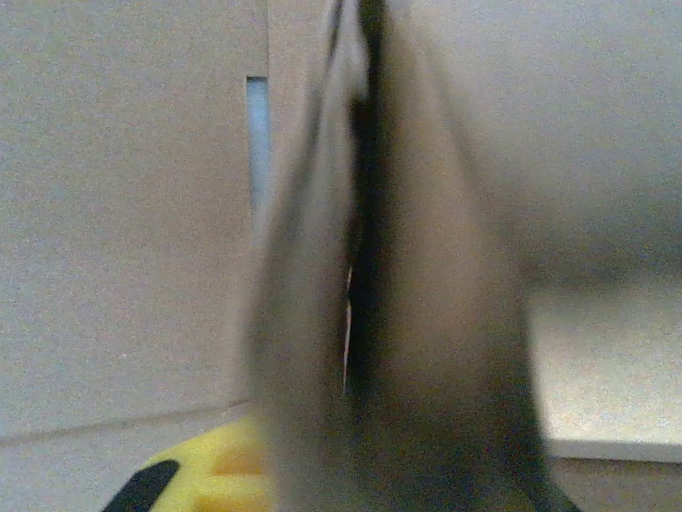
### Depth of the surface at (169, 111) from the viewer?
It's 12 centimeters away.

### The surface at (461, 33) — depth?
Roughly 14 centimeters from the viewpoint.

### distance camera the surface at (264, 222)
Depth: 14 centimeters.

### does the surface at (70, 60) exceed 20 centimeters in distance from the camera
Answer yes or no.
no

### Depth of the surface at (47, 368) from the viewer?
It's about 13 centimeters away.

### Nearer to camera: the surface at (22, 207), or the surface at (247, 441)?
The closer one is the surface at (247, 441).

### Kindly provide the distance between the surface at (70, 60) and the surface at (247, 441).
Somewhere around 11 centimeters.

